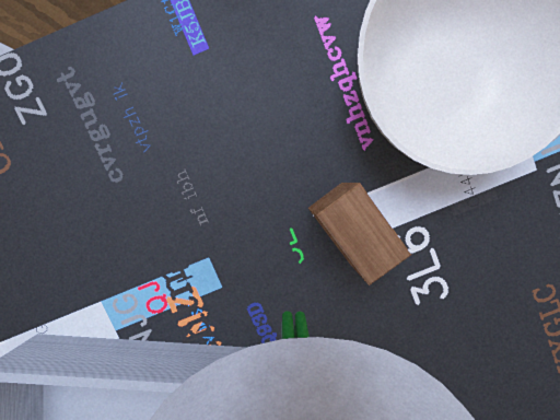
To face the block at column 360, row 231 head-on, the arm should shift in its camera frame up.
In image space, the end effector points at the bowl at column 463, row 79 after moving up.
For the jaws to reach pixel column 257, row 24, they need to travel 22 millimeters to the left, 184 millimeters up and 88 millimeters forward.
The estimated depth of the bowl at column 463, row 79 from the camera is 203 millimeters.
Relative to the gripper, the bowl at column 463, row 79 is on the right.
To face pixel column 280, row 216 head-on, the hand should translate 5 millimeters to the left and 45 millimeters up.
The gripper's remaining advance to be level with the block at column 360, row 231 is 40 millimeters.
